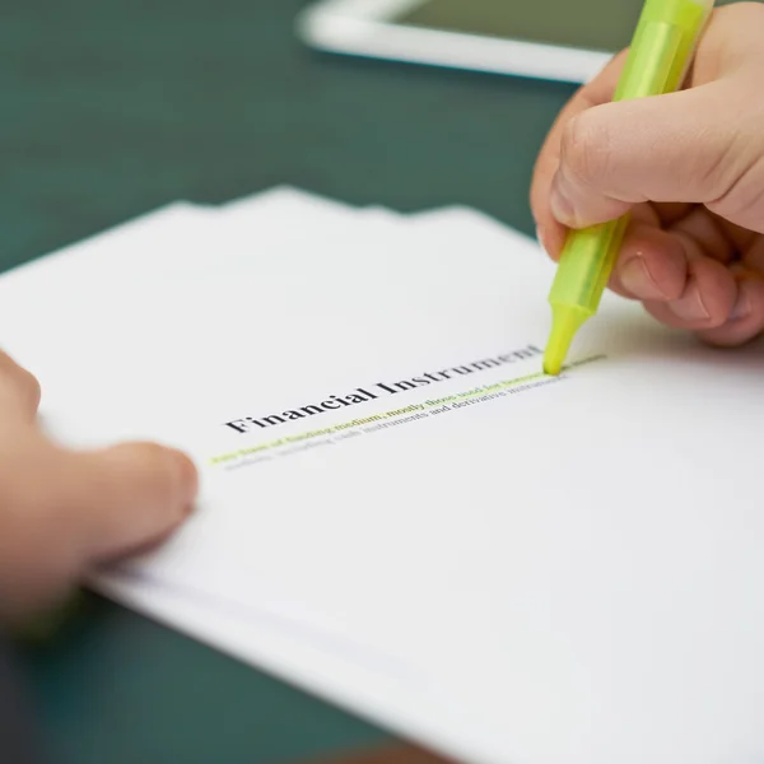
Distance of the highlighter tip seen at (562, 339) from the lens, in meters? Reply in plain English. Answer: The z-distance from the camera to the highlighter tip seen at (562, 339) is 0.419 meters.
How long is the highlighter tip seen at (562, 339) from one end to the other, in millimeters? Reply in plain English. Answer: The maximum extent of the highlighter tip seen at (562, 339) is roughly 18 millimeters.
